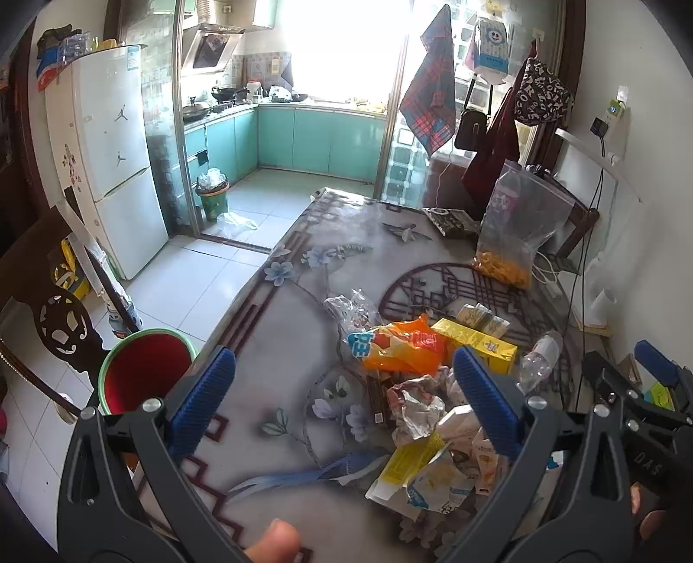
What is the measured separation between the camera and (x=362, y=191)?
99.98 inches

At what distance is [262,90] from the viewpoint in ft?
7.956

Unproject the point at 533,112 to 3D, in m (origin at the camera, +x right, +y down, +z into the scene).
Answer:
(0.682, -0.574, 0.651)

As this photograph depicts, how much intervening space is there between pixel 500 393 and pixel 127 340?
0.619m

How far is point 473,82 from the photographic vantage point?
78.5 cm

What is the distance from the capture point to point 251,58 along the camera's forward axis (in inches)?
92.55

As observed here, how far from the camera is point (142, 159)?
3.904 ft

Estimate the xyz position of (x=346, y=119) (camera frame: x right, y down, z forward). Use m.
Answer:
(0.019, -1.479, 2.293)

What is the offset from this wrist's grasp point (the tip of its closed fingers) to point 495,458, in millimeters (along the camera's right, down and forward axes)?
(150, 152, 53)

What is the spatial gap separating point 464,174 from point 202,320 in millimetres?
1449

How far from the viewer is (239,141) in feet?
7.380

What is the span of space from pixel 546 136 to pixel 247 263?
1.787 metres

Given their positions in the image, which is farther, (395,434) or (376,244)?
(376,244)

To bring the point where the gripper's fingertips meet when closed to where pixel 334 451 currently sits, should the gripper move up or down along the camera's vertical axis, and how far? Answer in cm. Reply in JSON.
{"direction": "down", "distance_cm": 18.7}

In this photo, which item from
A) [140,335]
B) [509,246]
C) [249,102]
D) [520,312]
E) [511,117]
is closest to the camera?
[140,335]

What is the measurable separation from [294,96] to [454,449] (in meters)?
3.069

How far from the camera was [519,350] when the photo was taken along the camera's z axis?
0.410 meters

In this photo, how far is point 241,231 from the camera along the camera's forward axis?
1836 millimetres

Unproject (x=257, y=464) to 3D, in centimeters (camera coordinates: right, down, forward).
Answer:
(-10.6, 23.4, 24.7)

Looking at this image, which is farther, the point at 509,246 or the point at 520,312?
the point at 509,246

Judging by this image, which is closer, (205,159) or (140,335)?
(140,335)

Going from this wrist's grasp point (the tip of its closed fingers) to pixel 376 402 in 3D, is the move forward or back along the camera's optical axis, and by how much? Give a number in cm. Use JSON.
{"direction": "forward", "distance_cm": 17.5}

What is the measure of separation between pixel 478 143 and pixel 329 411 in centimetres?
110.3

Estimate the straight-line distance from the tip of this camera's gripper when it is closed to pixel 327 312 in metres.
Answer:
0.317

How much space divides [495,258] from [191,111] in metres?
2.181

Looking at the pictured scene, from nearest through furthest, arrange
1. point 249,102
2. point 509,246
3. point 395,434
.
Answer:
point 395,434 < point 509,246 < point 249,102

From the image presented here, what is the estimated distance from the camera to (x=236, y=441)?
264 mm
